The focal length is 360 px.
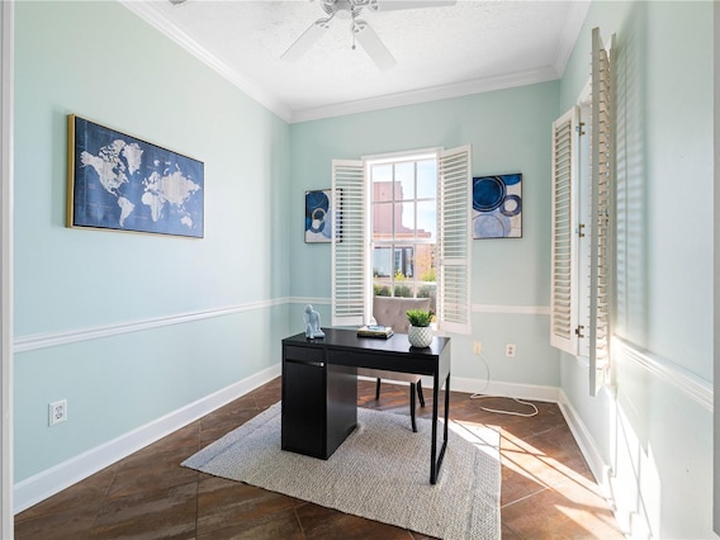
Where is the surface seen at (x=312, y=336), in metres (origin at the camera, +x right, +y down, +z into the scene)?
(-0.32, 0.44, 2.38)

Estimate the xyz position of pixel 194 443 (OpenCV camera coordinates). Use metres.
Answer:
(-1.17, 1.22, 2.52)

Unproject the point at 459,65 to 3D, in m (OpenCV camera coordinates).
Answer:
(0.90, -1.85, 3.20)

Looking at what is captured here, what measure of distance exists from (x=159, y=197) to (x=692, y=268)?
2.98 m

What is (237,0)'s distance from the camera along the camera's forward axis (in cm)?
243

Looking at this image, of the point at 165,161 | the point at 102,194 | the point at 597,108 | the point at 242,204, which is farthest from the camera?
the point at 242,204

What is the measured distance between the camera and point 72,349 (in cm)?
208

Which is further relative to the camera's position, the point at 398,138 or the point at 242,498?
the point at 398,138

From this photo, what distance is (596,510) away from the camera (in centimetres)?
184

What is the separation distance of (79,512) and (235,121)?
3.10 metres

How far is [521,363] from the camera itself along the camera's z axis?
11.0ft

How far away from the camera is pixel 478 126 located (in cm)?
349

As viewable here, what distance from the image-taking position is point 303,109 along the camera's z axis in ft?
13.6

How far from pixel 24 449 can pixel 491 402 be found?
327 centimetres

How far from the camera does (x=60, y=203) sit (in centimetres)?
201

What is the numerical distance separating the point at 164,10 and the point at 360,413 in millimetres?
3377

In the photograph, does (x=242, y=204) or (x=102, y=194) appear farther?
(x=242, y=204)

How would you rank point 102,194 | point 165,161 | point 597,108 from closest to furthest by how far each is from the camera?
point 597,108
point 102,194
point 165,161

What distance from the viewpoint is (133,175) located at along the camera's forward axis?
7.83 feet

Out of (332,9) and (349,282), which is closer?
(332,9)

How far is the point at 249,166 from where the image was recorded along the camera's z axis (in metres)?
3.59

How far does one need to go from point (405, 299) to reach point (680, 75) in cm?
225

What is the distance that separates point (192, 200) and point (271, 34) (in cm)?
145
